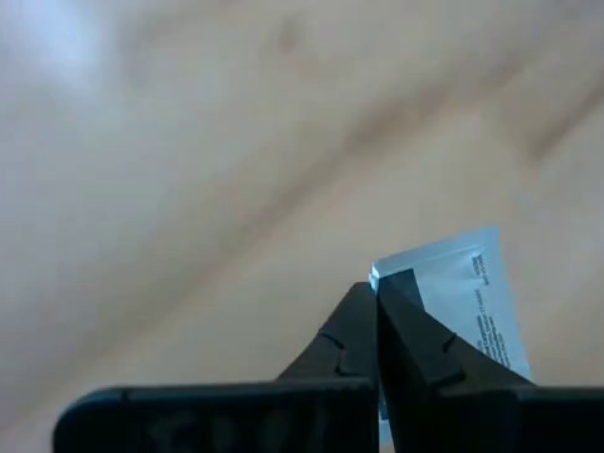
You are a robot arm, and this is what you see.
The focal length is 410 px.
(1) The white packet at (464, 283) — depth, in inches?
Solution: 4.2 in.
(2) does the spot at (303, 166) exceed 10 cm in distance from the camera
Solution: Yes.
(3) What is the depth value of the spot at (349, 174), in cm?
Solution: 17.2 cm.
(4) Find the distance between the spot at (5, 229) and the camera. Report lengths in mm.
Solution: 161 mm.
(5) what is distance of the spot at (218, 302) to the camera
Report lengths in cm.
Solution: 15.2 cm.
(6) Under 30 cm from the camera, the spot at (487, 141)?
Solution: Yes.
